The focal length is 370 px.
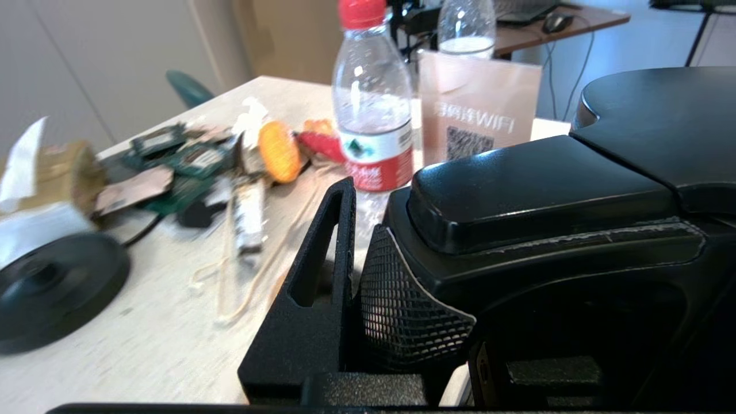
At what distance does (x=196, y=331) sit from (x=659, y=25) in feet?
4.509

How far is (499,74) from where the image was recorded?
29.0 centimetres

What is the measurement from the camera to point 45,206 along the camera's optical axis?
1.274 ft

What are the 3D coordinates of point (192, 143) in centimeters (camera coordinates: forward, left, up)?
(56.5, 26.7, 10.4)

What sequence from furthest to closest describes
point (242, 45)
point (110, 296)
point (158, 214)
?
point (242, 45), point (158, 214), point (110, 296)

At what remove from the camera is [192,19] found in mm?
1808

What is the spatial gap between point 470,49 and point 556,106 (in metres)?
1.062

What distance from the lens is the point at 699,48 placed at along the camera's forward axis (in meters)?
1.038

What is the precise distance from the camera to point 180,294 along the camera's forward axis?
349mm

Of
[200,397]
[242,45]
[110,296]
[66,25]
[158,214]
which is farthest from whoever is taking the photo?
[242,45]

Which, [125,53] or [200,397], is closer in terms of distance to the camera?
[200,397]

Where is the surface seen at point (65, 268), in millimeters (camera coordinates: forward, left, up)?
(366, 300, -56)

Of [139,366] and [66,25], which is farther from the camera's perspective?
[66,25]

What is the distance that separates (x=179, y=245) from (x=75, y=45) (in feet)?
5.259

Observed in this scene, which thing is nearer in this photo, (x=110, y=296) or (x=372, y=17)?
(x=372, y=17)

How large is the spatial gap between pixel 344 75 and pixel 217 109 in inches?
20.59

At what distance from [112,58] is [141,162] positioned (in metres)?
1.434

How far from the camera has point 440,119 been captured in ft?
1.146

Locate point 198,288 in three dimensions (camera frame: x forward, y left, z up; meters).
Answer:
(0.352, 0.162, -0.073)

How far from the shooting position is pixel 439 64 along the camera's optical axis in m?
0.316

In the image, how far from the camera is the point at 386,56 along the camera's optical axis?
29.5cm

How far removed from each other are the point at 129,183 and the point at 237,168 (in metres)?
0.145

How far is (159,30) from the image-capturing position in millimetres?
1708
